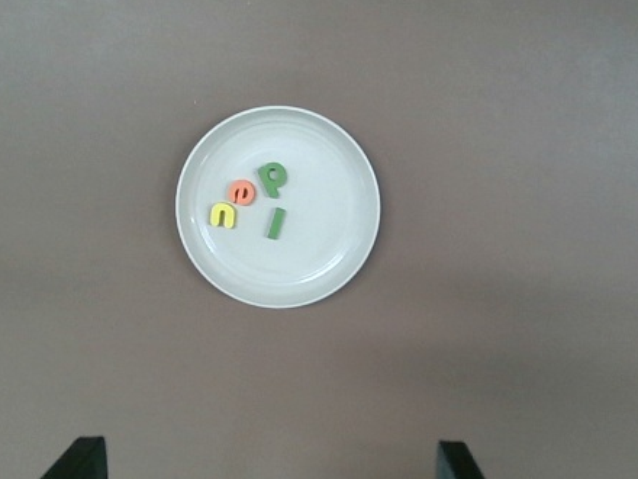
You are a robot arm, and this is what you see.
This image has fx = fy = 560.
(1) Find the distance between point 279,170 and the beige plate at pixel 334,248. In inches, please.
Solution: My estimate is 3.8 inches.
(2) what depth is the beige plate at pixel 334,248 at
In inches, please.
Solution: 22.4 inches, roughly.
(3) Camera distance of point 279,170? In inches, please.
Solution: Roughly 21.8 inches from the viewpoint.
